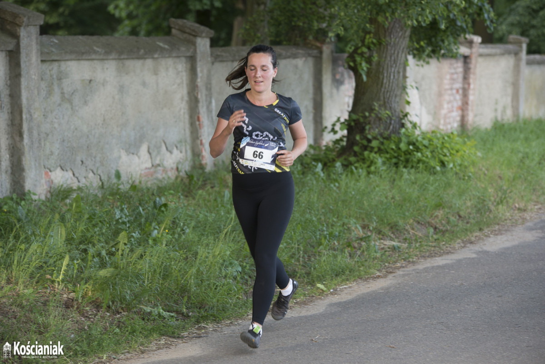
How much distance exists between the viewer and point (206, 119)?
1698 cm

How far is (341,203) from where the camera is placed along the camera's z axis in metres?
13.3

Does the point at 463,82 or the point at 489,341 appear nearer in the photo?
the point at 489,341

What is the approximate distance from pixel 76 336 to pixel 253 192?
56.8 inches

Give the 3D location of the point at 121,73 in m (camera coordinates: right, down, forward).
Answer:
(-1.86, -1.33, 14.77)

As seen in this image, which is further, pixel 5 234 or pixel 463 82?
pixel 463 82

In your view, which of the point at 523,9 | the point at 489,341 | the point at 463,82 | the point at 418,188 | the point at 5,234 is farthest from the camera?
the point at 523,9

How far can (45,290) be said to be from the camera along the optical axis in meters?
8.48

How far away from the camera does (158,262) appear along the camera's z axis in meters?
9.36

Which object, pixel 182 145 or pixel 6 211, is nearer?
pixel 6 211

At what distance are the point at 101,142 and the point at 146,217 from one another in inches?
134

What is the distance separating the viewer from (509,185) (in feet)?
54.6

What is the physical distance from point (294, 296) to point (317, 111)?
11548 mm

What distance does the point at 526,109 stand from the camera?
31.5m

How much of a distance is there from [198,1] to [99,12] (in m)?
16.3

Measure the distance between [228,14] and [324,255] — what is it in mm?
24830

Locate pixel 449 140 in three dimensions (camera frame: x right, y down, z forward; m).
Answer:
(2.67, -0.63, 18.03)

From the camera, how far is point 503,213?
48.6 feet

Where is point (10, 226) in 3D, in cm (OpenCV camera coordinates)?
(-227, 38, 1036)

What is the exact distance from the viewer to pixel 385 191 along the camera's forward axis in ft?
47.7

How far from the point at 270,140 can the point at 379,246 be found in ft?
16.4

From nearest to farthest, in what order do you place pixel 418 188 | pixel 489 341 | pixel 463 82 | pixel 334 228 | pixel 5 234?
pixel 489 341 → pixel 5 234 → pixel 334 228 → pixel 418 188 → pixel 463 82

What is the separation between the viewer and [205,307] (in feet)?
28.9
